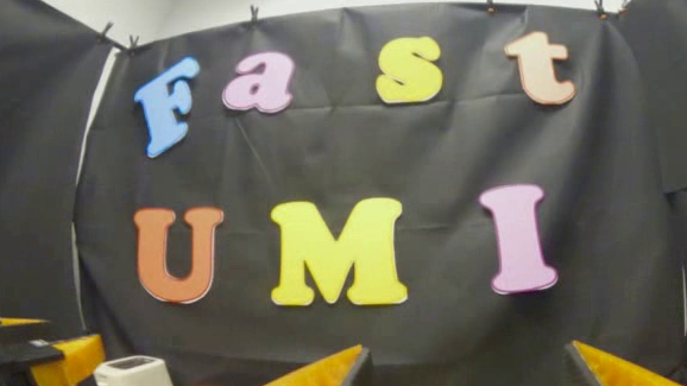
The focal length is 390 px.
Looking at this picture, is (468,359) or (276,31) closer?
(468,359)

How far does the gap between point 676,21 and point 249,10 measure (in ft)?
4.672

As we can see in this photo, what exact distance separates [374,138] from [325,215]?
0.888 ft

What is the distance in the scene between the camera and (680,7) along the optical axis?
0.604 metres

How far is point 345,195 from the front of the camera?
1006mm

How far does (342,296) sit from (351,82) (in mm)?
677

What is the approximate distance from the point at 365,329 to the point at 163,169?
0.789 meters

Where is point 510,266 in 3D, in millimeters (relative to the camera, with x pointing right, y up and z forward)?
(398, -207, 843)

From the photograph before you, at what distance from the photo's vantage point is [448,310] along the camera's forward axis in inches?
33.71

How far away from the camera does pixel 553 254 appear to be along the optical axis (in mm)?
820

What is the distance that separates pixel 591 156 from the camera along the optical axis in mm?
855

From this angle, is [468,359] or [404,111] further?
[404,111]

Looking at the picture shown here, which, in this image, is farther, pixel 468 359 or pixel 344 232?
pixel 344 232

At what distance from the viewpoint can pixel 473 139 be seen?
3.147 feet

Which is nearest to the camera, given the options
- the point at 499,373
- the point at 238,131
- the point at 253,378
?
the point at 499,373

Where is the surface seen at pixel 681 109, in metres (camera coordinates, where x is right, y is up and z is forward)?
(0.839, 0.263, 0.666)

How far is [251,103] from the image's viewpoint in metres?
1.108

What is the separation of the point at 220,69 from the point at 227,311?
83.0 cm

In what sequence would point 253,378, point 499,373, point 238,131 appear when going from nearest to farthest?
point 499,373, point 253,378, point 238,131

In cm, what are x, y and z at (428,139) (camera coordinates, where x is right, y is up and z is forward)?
(22.5, 16.5, 100.0)

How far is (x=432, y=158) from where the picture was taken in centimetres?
98.5

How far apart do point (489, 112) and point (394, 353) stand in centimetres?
76.7

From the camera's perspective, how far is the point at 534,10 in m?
1.045
